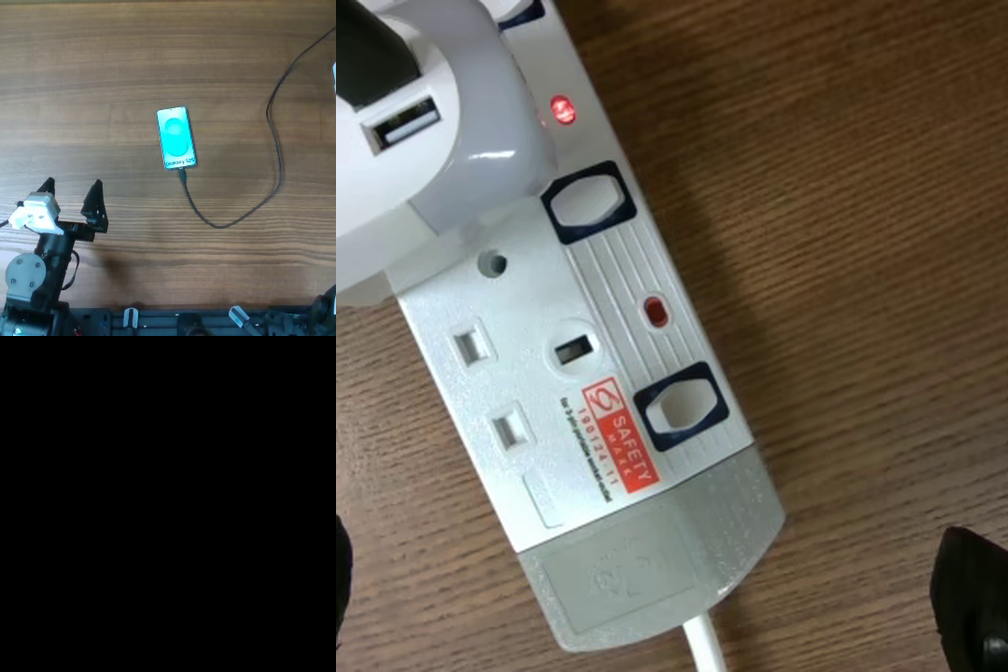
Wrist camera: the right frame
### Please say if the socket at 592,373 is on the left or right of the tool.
I'm going with left.

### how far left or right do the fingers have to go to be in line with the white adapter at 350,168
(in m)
Around 0.055 m to the left.

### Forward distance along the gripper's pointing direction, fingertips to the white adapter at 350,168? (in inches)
That'd be 1.7 in.

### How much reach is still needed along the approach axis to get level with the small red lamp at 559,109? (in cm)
The small red lamp at 559,109 is 8.5 cm ahead.

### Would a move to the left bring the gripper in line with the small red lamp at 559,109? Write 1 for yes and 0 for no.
1

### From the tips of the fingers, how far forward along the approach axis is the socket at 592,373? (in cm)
About 5.8 cm along the axis.

